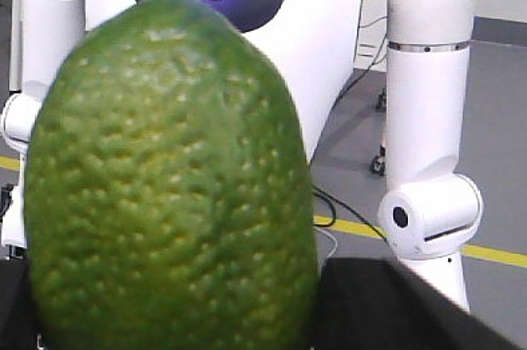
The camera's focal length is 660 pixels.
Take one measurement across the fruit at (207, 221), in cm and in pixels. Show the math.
Actual span ≈ 5.0 cm
Edges: (28, 242), (310, 210)
Span in pixels = √((310 − 28)² + (242 − 210)²) = 284 px
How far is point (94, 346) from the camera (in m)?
0.110
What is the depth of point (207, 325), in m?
0.104
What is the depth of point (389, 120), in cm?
75.3
